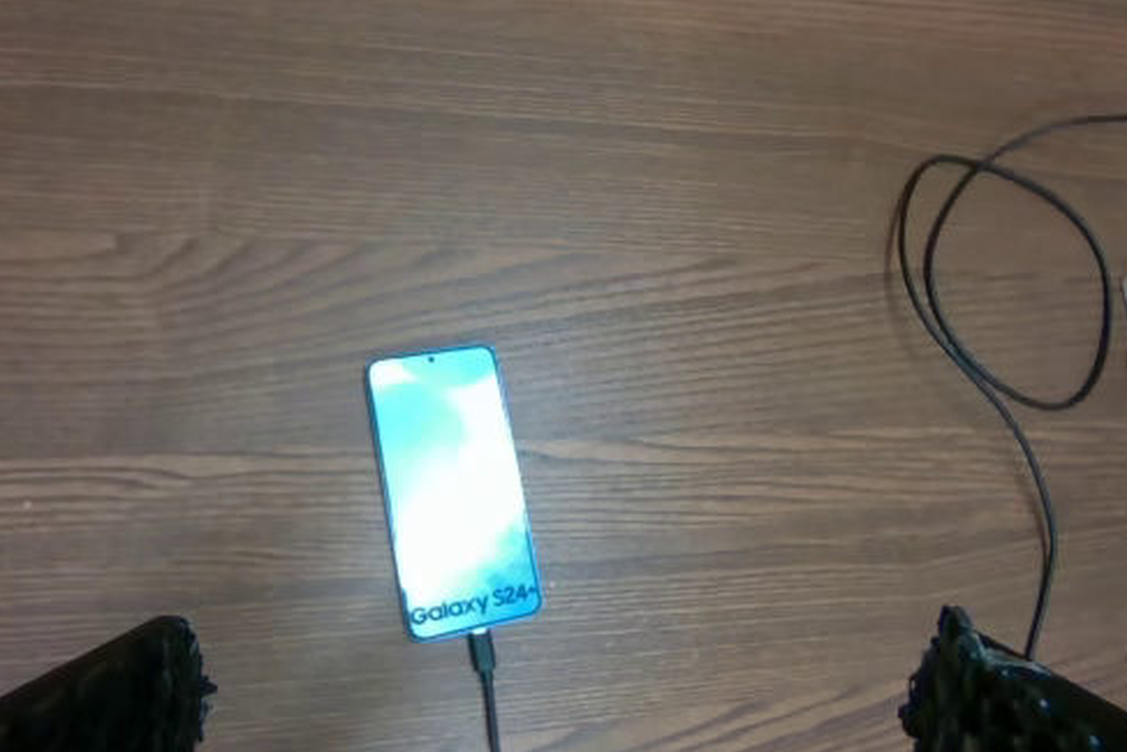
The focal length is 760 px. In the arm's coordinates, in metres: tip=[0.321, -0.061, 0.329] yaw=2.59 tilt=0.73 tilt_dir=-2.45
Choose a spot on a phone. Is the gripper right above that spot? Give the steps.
Phone: at (438, 403)
Where the gripper would land: (394, 589)
Offset right in the picture ≈ 0.018 m
Offset up in the picture ≈ 0.104 m
Picture right, in the arm's axes = (cos(yaw), sin(yaw)) = (cos(2.59), sin(2.59)) = (-0.852, 0.524)
Picture up, in the arm's axes = (-sin(yaw), cos(yaw)) = (-0.524, -0.852)
Move = offset right × picture right + offset up × picture up = 0.018 × (-0.852, 0.524) + 0.104 × (-0.524, -0.852) = (-0.070, -0.079) m
Target = tip + move = (0.321, -0.061) + (-0.070, -0.079) = (0.251, -0.140) m
Distance to move = √((-0.070)² + (-0.079)²) = 0.106 m
Lined up (within 0.02 m)? 0.106 ≥ 0.02, so no
